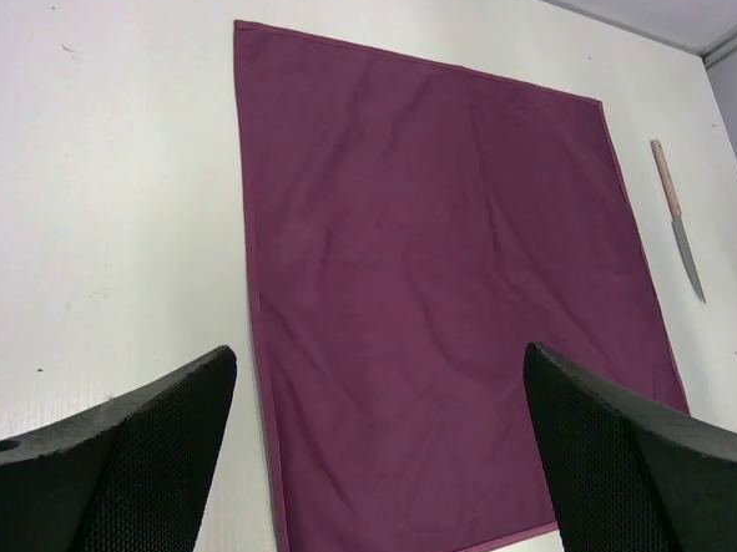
* **camera range to the point at (x=9, y=333):** 31 centimeters.
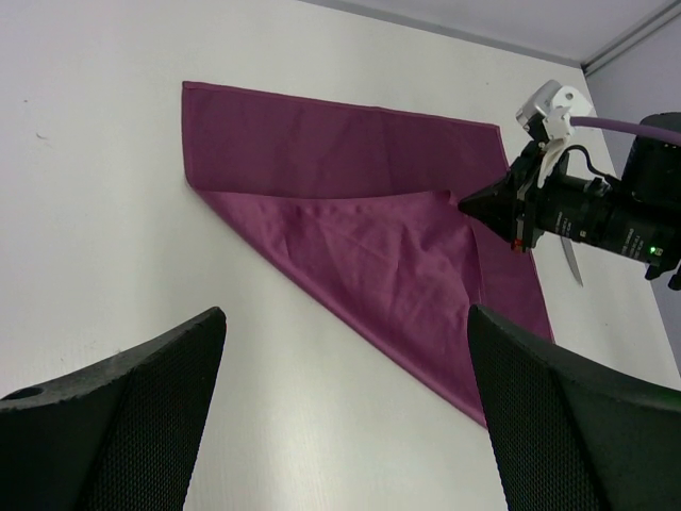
* **camera range to the point at (x=319, y=186):** 50 centimeters.
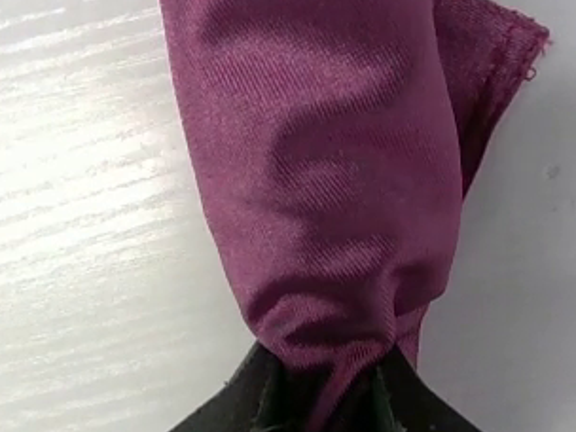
* **camera range to the point at (x=237, y=137):** 11 centimeters.
